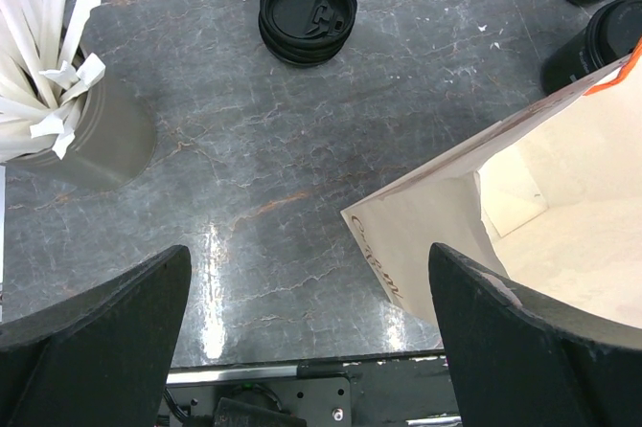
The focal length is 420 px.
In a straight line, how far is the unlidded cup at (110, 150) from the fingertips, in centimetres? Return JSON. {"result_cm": 23.8}
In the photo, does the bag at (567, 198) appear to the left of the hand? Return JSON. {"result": false}
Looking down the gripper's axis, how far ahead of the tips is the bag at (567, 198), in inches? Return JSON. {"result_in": 7.2}
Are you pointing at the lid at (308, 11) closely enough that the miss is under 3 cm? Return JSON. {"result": false}
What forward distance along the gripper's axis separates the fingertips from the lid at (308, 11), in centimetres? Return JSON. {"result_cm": 31.9}
